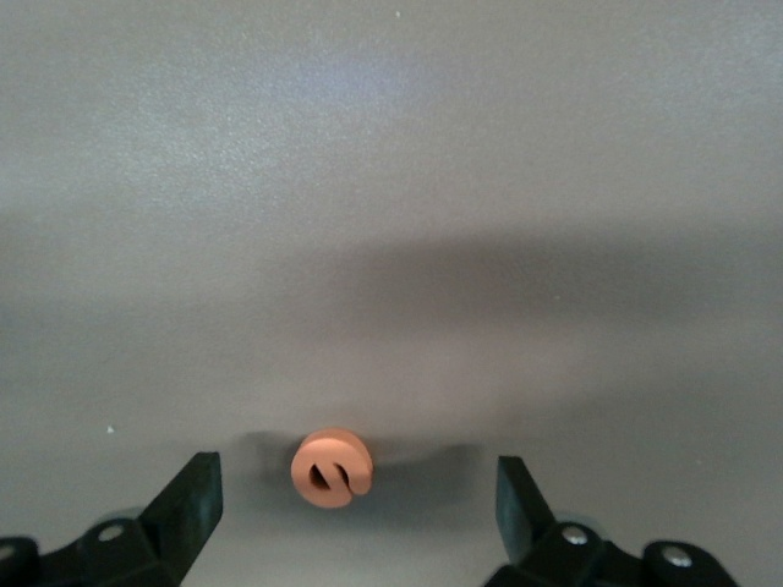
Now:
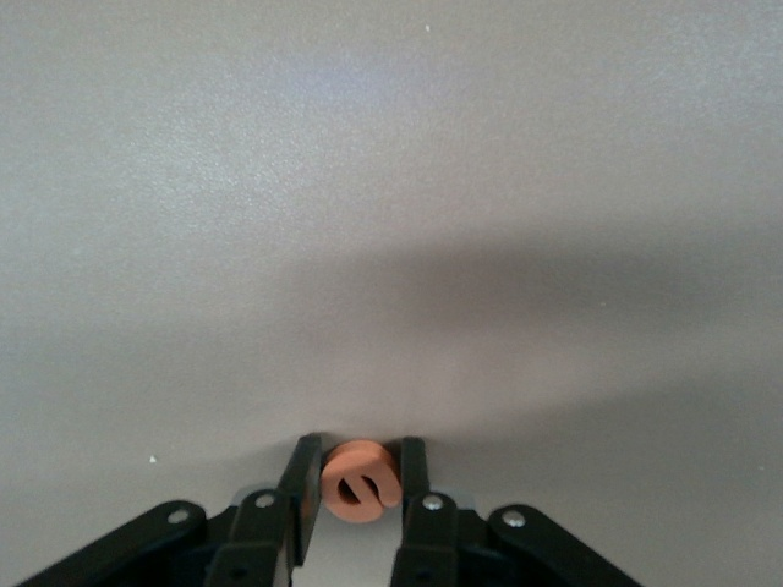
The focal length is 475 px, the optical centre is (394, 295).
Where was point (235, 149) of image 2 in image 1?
[201, 125]
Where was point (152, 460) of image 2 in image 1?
[110, 430]
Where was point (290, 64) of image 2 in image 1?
[260, 41]
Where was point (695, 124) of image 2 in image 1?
[655, 126]
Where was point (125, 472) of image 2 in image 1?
[82, 441]
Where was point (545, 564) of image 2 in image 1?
on the gripper
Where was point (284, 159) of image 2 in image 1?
[250, 138]
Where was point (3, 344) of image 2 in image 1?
out of view
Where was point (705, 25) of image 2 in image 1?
[669, 28]
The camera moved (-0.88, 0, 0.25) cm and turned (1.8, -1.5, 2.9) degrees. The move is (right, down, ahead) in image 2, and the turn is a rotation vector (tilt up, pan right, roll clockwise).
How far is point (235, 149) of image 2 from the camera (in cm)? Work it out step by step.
Same point in image 1: (201, 125)
Lens distortion: small
With the camera's turn undone = (201, 125) rotated by (-1.8, 1.5, -2.9) degrees = (209, 153)
Disparity in x = 209 - 235 = -26 px
Pixels from centre = 209 - 394 = -185 px
Depth = (focal length · move right - pixels from centre · move ahead) / disparity = (475 · (-0.88) - (-185) · 0.25) / (-26) = (-418 - (-46.25)) / (-26) = -371.75 / (-26) = 14.3 cm
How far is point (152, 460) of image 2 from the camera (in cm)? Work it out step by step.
Same point in image 1: (110, 430)
Lens distortion: small
With the camera's turn undone = (110, 430) rotated by (-1.8, 1.5, -2.9) degrees = (131, 458)
Disparity in x = 131 - 152 = -21 px
Pixels from centre = 131 - 394 = -263 px
Depth = (focal length · move right - pixels from centre · move ahead) / disparity = (475 · (-0.88) - (-263) · 0.25) / (-21) = (-418 - (-65.75)) / (-21) = -352.25 / (-21) = 16.8 cm
